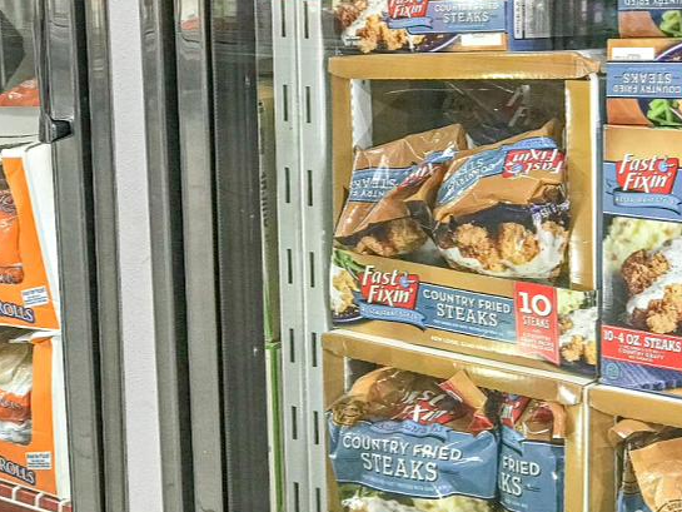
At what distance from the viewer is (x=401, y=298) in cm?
142

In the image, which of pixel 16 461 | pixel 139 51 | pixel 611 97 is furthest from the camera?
pixel 16 461

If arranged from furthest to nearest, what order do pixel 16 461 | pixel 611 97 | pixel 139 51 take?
pixel 16 461
pixel 139 51
pixel 611 97

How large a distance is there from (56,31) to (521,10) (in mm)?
592

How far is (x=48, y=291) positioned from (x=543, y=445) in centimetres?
75

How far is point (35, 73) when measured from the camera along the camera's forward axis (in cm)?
163

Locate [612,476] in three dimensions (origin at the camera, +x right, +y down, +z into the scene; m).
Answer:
(0.31, 0.25, 1.31)

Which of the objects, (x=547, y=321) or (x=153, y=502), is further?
(x=153, y=502)

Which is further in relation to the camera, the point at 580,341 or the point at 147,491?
the point at 147,491

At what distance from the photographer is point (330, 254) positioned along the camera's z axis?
4.80ft

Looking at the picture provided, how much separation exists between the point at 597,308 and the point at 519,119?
24 centimetres

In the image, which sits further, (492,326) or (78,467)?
(78,467)

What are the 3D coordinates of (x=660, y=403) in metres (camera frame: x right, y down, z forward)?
(0.34, 0.16, 1.21)

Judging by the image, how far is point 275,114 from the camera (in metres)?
1.44

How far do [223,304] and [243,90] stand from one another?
268mm

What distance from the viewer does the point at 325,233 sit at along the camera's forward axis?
1.46 m

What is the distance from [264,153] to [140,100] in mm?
167

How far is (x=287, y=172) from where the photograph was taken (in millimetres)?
1458

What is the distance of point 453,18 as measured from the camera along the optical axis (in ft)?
4.32

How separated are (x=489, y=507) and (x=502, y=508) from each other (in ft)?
0.08

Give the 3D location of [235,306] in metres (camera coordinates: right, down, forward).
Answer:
(-0.13, 0.06, 1.48)

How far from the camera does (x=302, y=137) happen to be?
56.9 inches

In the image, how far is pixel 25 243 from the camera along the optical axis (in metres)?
1.67
